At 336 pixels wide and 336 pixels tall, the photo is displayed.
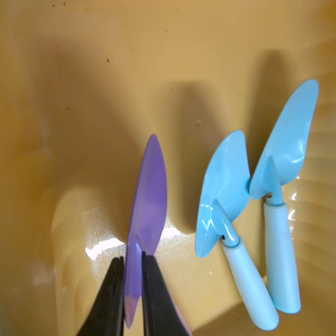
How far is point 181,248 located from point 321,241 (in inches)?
5.80

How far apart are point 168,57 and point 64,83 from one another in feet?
0.215

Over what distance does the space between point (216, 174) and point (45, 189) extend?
0.106 m

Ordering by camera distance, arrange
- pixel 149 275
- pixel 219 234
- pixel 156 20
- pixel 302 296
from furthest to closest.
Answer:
pixel 302 296, pixel 219 234, pixel 156 20, pixel 149 275

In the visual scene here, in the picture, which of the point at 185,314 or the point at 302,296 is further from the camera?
the point at 302,296

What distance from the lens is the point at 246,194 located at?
0.174 m

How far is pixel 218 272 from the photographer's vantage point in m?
0.192

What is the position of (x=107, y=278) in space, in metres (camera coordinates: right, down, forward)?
(-0.025, 0.043, 0.075)

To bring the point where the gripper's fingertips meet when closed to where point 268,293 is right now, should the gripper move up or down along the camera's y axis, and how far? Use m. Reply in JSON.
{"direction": "down", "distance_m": 0.061}

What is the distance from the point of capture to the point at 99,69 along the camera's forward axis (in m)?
0.099

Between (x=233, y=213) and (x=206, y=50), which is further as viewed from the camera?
(x=233, y=213)

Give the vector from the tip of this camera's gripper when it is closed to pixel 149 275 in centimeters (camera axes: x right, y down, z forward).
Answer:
(1.1, -0.6, -1.5)

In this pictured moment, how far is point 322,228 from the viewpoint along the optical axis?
0.215 m

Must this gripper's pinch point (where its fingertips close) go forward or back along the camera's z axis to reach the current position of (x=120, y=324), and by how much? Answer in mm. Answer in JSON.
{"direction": "back", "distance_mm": 30}

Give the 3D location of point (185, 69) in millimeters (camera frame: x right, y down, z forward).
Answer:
(10, -60, 126)

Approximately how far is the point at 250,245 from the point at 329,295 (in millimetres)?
97

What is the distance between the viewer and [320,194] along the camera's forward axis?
0.674 ft

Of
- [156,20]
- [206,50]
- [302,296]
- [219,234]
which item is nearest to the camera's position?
[156,20]

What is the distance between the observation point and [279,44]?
6.31 inches

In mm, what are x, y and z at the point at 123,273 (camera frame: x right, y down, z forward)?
(-20, 44, 83)

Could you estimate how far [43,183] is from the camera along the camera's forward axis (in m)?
0.097

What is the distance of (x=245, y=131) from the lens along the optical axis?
0.540 feet

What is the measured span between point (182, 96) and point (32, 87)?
0.296 feet

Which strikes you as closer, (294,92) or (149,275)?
(149,275)

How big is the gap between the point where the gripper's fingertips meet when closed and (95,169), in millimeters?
56

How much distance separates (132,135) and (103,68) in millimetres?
40

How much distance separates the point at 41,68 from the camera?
0.084m
